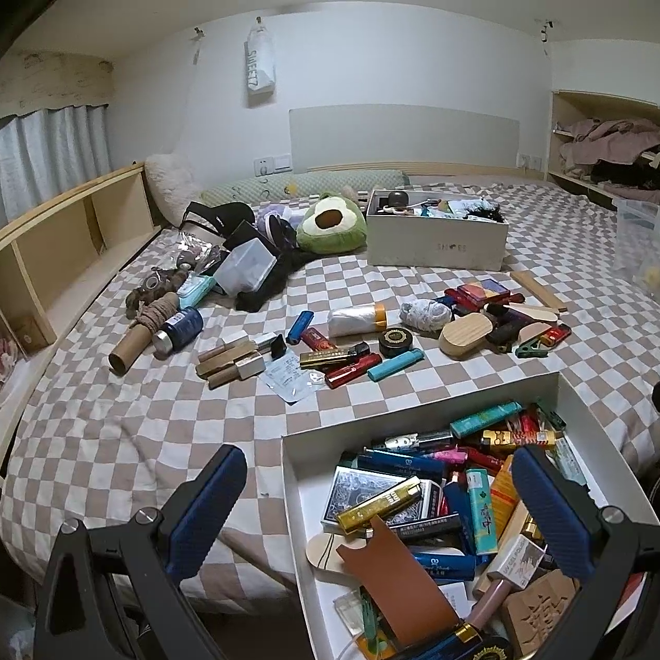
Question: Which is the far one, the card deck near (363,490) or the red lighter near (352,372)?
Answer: red lighter

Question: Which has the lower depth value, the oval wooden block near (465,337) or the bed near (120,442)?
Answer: bed

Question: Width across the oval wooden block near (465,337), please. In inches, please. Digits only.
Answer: 2.2

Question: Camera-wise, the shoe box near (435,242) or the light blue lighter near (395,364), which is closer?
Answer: light blue lighter

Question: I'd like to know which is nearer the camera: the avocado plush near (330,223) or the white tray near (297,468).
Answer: white tray

